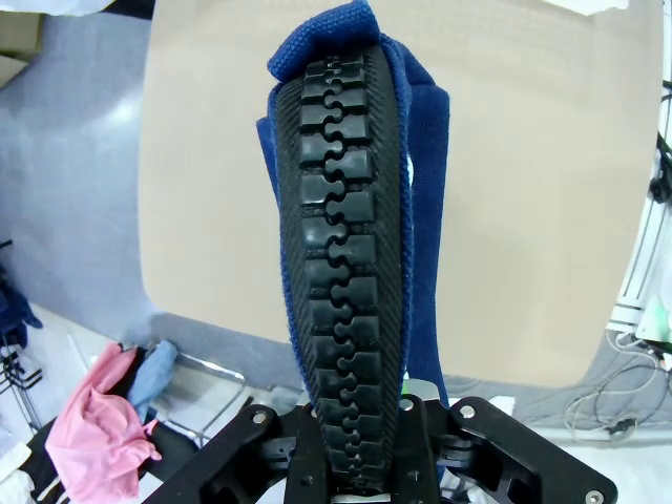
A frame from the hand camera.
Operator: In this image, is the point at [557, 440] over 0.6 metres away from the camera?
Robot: yes
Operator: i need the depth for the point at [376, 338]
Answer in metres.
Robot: It's roughly 0.070 metres from the lens.
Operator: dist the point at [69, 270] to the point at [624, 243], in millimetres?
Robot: They're about 2286 millimetres apart.
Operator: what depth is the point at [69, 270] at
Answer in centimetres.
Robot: The depth is 174.2 centimetres.
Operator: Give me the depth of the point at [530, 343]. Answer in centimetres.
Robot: Maybe 40.1 centimetres.
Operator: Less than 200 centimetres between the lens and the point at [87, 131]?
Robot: yes
